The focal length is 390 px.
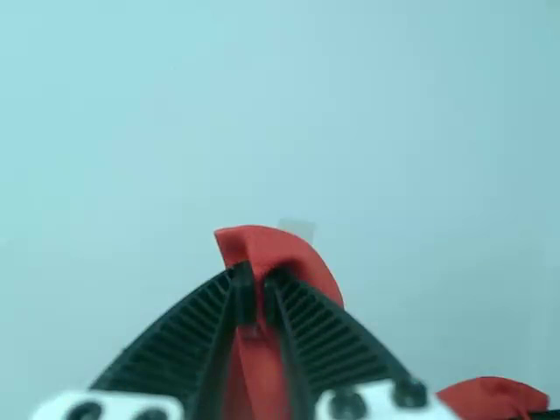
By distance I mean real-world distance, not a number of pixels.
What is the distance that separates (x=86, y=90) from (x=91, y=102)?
15 millimetres

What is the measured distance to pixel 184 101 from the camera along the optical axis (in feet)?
1.592

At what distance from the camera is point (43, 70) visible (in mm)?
460

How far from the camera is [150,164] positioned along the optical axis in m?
0.480

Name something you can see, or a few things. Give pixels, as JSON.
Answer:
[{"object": "pale wall", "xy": [280, 105]}]

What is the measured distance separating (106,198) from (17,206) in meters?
0.099

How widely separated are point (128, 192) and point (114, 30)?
193 mm

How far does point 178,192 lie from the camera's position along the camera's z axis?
0.485 meters

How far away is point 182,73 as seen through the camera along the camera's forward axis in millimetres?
484

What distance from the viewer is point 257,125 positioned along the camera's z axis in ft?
1.641

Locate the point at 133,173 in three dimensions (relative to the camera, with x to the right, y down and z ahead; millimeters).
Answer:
(-174, -46, 477)

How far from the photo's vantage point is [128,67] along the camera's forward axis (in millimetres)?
474

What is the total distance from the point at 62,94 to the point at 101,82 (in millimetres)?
45

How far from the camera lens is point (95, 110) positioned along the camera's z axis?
47.0 centimetres

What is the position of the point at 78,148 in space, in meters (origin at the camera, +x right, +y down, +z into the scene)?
(-0.235, -0.075, 0.468)
